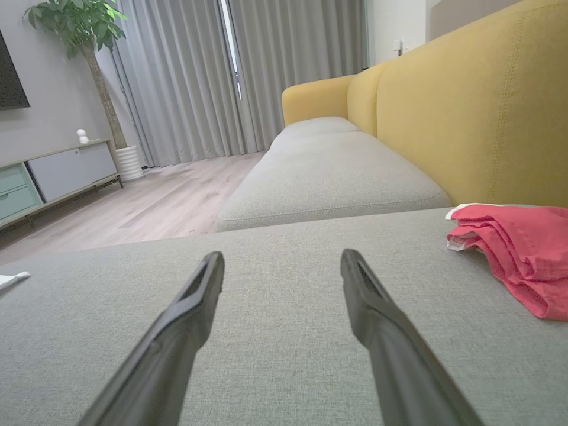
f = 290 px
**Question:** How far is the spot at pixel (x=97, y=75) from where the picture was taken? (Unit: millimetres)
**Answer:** 2977 millimetres

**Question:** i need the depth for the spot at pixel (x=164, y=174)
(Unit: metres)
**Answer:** 3.264 metres

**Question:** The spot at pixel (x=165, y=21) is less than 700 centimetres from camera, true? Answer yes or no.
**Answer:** Yes

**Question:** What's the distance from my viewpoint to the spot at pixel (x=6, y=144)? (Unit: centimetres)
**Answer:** 219.9 centimetres

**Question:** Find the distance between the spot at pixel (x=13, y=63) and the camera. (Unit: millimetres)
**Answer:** 2329 millimetres

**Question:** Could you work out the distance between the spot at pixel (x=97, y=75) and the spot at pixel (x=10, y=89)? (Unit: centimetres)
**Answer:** 92.5 centimetres

